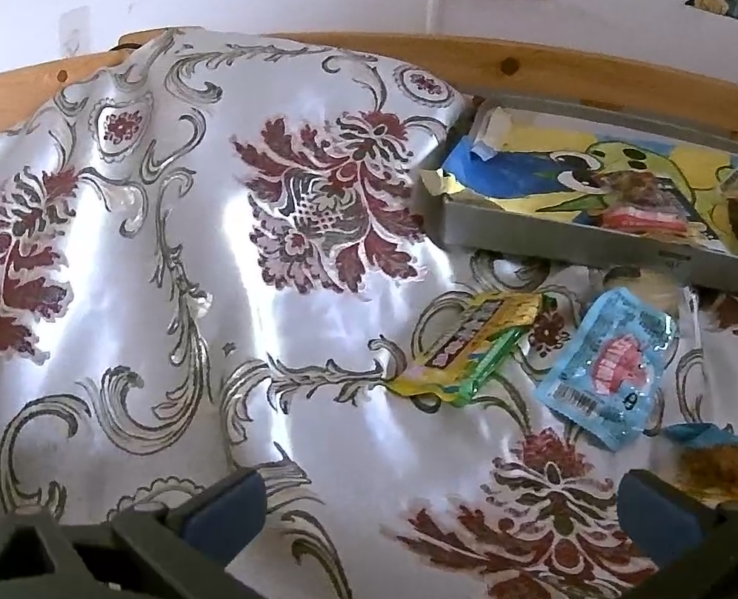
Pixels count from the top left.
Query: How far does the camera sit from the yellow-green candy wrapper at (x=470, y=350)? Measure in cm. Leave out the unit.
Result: 31.9
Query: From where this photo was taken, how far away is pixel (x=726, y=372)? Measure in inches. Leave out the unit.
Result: 12.1
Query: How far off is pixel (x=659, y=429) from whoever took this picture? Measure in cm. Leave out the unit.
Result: 28.5
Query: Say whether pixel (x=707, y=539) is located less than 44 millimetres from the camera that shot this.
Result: no
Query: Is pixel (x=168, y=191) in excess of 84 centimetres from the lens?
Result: no
